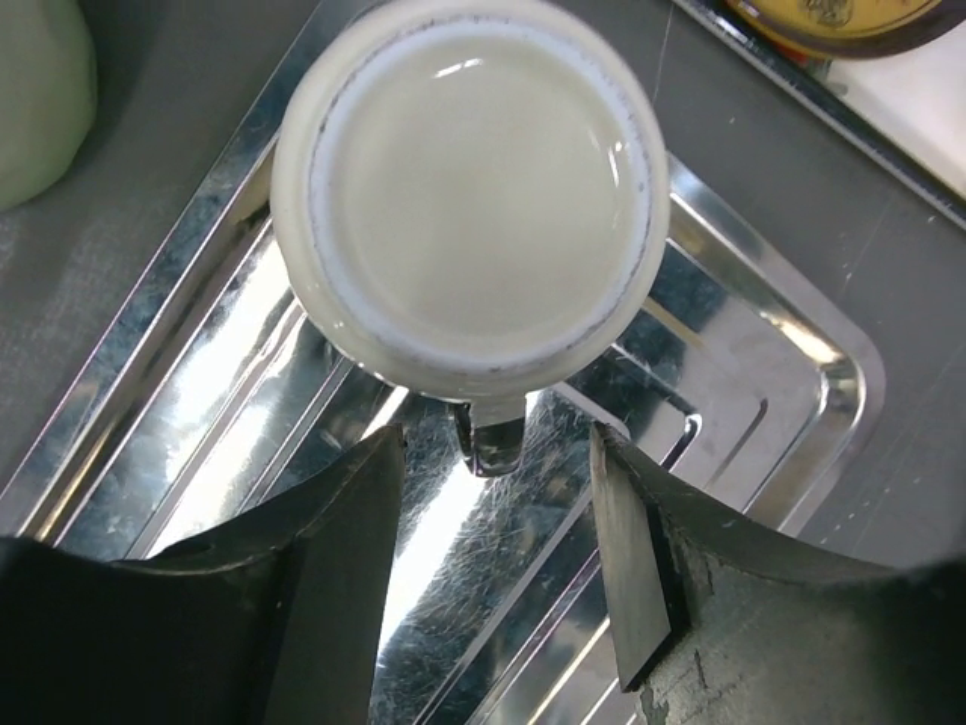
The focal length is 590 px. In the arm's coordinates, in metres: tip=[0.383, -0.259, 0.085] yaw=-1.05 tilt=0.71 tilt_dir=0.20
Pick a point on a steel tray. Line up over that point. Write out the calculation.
Steel tray: pixel (755, 348)
Where the gripper would land: (448, 381)
Offset right in the image ~ 0.121 m
Offset up in the image ~ 0.006 m
Image right, in the arm's axes = (cos(yaw), sin(yaw)) = (cos(-1.05), sin(-1.05)) = (0.498, -0.867)
Image up, in the arm's axes = (-sin(yaw), cos(yaw)) = (0.867, 0.498)
Move = offset right * image right + offset up * image up = 0.121 * (0.498, -0.867) + 0.006 * (0.867, 0.498) = (0.065, -0.102) m
Goal = tip + move = (0.383, -0.259) + (0.065, -0.102) = (0.448, -0.361) m
Distance to move = sqrt(0.065**2 + (-0.102)**2) = 0.121 m
Lined up before the move (within 0.02 m)? 0.121 >= 0.02, so no
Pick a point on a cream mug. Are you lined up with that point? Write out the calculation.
Cream mug: pixel (471, 182)
Where the gripper would land: (448, 381)
Offset right in the image ~ -0.010 m (measured in the arm's xy plane; from this camera angle, the point appears right of the landing spot)
Offset up in the image ~ 0.060 m
Image right, in the arm's axes = (cos(yaw), sin(yaw)) = (cos(-1.05), sin(-1.05)) = (0.498, -0.867)
Image up, in the arm's axes = (-sin(yaw), cos(yaw)) = (0.867, 0.498)
Move = offset right * image right + offset up * image up = -0.010 * (0.498, -0.867) + 0.060 * (0.867, 0.498) = (0.047, 0.039) m
Goal = tip + move = (0.383, -0.259) + (0.047, 0.039) = (0.430, -0.220) m
Distance to move = sqrt(0.047**2 + 0.039**2) = 0.061 m
Lined up (within 0.02 m)? 0.061 >= 0.02, so no
